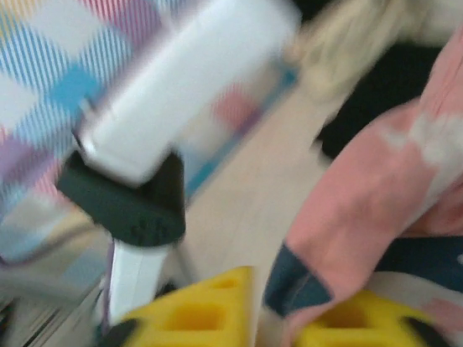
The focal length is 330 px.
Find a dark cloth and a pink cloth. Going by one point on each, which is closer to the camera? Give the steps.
Dark cloth: at (397, 79), depth ≈ 54.0 cm
Pink cloth: at (444, 166), depth ≈ 6.5 cm
Compare the depths: 6.5 < 54.0
Closer to the camera: pink cloth
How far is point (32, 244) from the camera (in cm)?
67.8
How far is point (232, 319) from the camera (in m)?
0.063
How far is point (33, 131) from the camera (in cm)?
59.0
